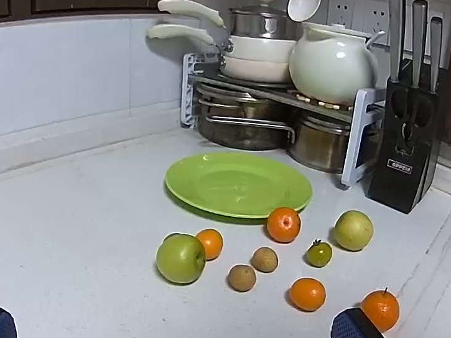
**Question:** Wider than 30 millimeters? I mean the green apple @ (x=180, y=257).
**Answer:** Yes

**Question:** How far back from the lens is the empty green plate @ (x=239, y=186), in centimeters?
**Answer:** 59 centimeters

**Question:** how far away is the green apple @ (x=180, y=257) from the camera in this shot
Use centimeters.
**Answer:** 37 centimeters

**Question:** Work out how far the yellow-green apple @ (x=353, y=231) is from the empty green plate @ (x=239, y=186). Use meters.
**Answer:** 0.21 meters

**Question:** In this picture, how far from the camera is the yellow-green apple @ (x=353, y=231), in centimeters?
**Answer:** 42 centimeters

